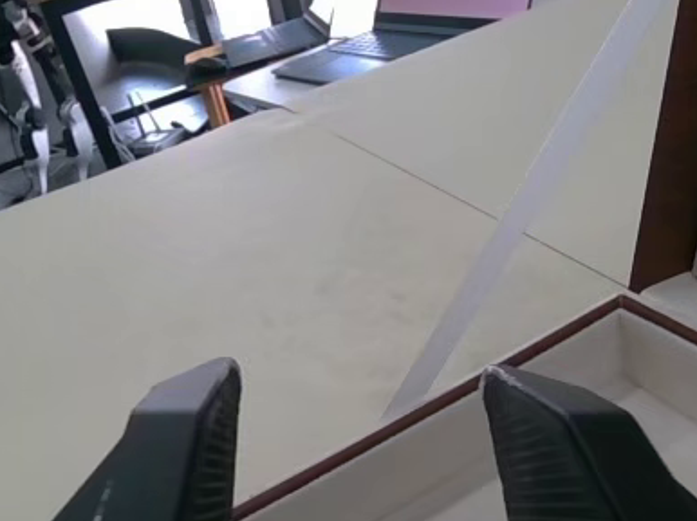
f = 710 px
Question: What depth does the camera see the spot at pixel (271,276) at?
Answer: 0.365 m

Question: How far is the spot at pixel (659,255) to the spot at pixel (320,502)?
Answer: 0.119 m

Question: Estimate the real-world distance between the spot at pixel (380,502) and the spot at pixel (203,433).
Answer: 0.115 m

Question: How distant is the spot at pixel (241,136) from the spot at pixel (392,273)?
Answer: 0.268 m

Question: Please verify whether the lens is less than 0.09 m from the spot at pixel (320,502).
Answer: No

